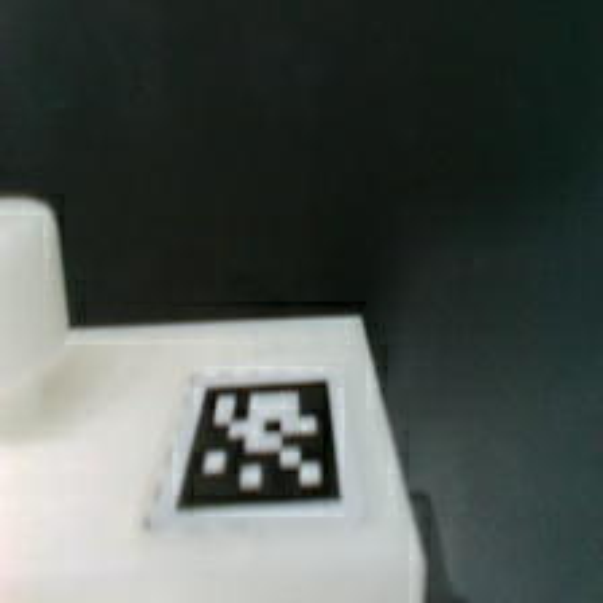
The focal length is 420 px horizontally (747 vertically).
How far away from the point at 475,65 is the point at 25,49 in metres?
0.097

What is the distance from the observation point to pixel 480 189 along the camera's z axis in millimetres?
100

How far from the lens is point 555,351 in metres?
0.107

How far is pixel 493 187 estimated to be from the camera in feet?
0.329

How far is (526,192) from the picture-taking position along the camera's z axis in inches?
3.98

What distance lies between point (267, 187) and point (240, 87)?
1.3 cm

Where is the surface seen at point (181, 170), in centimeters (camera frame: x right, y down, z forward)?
(-2.8, -1.6, 9.5)

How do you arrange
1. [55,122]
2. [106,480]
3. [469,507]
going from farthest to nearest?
[469,507] → [55,122] → [106,480]

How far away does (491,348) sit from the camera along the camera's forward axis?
0.347ft

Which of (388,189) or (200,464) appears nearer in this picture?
(200,464)

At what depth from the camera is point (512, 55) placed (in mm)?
96

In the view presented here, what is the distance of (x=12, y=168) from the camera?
92 mm

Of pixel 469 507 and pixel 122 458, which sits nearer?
pixel 122 458

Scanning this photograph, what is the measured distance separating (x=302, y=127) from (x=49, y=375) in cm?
5.7

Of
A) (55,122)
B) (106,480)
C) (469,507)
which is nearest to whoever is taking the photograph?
(106,480)

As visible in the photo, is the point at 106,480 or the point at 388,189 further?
the point at 388,189

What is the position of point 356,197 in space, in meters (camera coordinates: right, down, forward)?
(0.012, -0.013, 0.098)

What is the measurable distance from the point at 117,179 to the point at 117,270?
1.2 centimetres

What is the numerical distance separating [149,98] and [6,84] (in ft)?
0.096

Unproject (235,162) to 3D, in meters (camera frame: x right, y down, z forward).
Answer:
(-0.016, -0.017, 0.095)

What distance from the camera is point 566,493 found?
11.3cm

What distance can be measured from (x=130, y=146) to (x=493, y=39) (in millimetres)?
82

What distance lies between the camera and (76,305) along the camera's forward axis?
0.318ft
